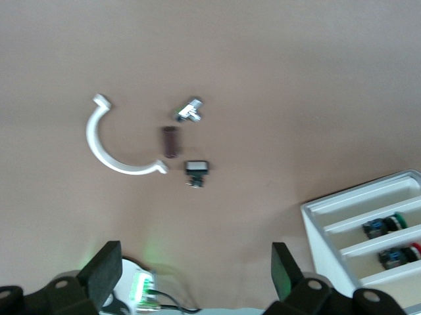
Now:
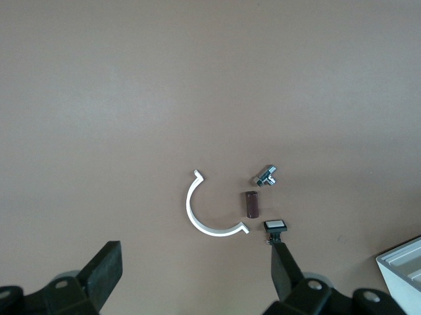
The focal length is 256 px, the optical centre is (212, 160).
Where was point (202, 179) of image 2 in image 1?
[107, 107]
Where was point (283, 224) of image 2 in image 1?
[206, 167]
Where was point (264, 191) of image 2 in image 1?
[187, 127]
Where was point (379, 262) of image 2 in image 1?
[303, 210]
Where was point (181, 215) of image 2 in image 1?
[85, 147]
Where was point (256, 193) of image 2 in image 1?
[175, 129]
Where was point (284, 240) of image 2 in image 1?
[208, 182]
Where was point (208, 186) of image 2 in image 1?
[118, 115]
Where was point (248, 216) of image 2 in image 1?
[165, 155]
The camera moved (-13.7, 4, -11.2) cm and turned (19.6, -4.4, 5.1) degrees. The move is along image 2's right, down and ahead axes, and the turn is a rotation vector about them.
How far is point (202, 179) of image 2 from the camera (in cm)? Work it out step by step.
Same point in image 1: (107, 107)
Lens distortion: small
With the camera's turn undone = (107, 107) rotated by (-19.6, 4.4, -5.1) degrees = (130, 204)
Parallax in x = 130 - 202 = -72 px
Pixels from centre = 130 - 212 = -82 px
Depth = (focal length * move right - pixels from centre * move ahead) / parallax = (256 * (-13.7) - (-82) * (-11.2)) / (-72) = (-3507.2 - 918.4) / (-72) = -4425.6 / (-72) = 61.5 cm
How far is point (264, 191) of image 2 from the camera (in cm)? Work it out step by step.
Same point in image 1: (187, 127)
Lens distortion: small
With the camera's turn undone = (187, 127) rotated by (-19.6, 4.4, -5.1) degrees = (208, 217)
Parallax in x = 208 - 264 = -56 px
Pixels from centre = 208 - 212 = -4 px
Depth = (focal length * move right - pixels from centre * move ahead) / parallax = (256 * (-13.7) - (-4) * (-11.2)) / (-56) = (-3507.2 - 44.8) / (-56) = -3552 / (-56) = 63.4 cm
